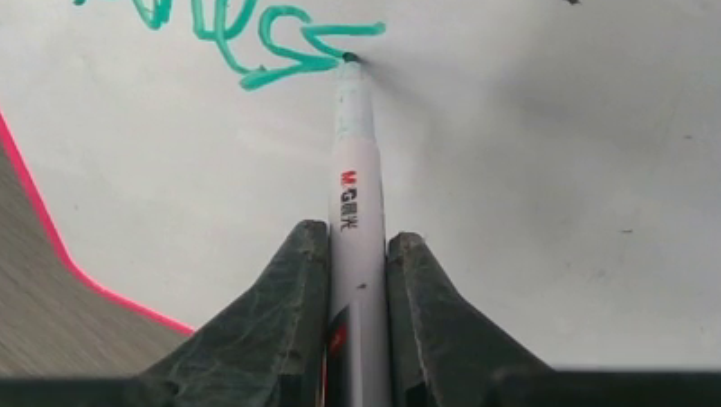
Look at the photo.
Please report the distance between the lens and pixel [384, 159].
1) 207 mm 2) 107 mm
1

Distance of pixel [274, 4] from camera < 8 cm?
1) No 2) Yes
1

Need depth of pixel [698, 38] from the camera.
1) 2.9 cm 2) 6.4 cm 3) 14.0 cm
3

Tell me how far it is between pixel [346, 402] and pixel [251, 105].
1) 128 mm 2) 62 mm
1

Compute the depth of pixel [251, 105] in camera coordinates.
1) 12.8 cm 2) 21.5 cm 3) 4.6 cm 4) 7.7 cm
2

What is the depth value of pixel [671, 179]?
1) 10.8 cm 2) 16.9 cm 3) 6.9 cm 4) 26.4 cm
2

